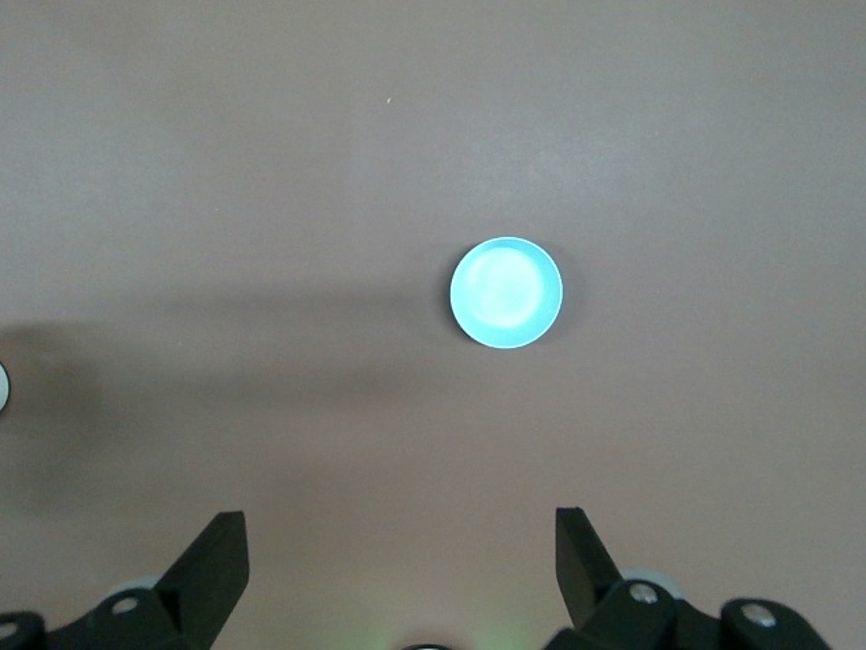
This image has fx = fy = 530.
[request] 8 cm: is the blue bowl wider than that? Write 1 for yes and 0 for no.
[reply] 1
